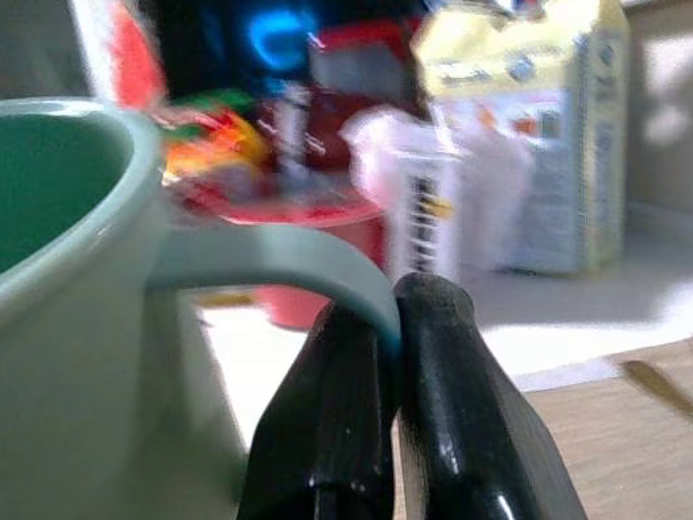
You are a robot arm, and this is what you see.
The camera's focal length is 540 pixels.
In terms of distance from the camera, does point (627, 393) exceed point (489, 119)?
Answer: nope
From this vantage point, how far off is point (586, 367), in centimetres? No need to be exact.
Answer: around 28 cm
Could you check which is nearer to the camera, point (669, 436) or point (413, 166)?
Answer: point (669, 436)
